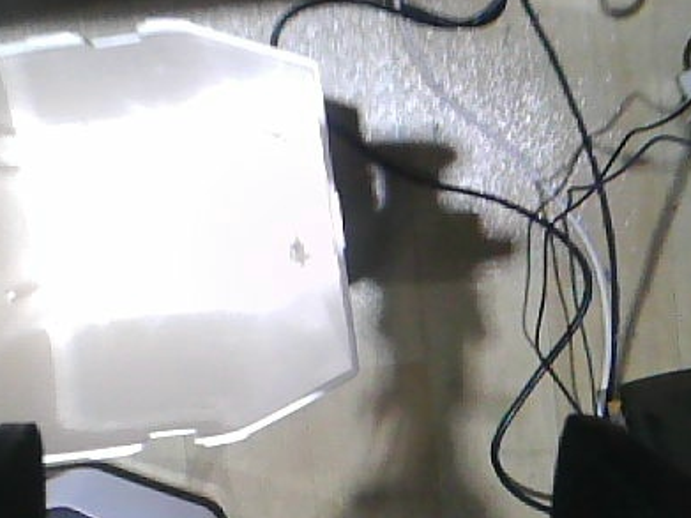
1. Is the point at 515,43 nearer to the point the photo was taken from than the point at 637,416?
No.
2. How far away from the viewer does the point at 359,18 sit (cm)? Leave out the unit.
86.2
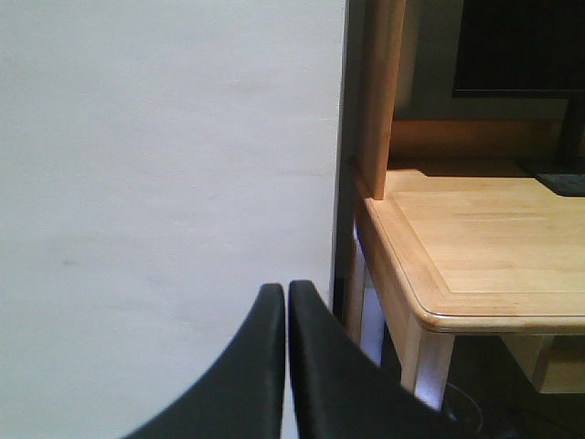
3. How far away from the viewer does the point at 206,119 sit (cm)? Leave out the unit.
70.4
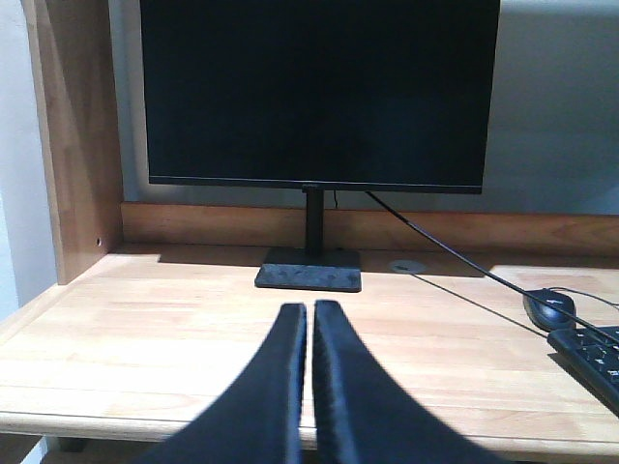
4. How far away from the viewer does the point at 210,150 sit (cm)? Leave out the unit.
76.8
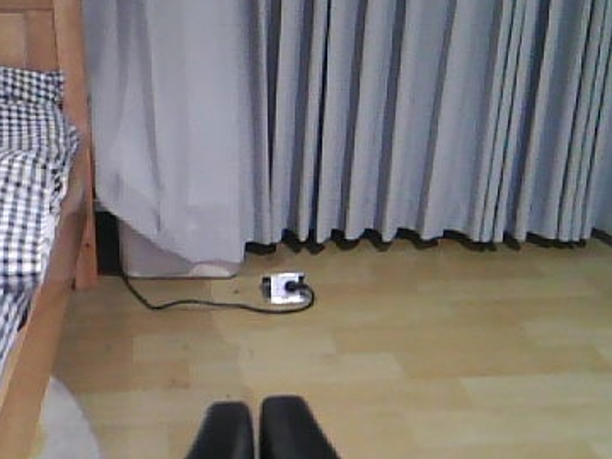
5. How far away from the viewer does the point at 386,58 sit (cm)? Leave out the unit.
241.4
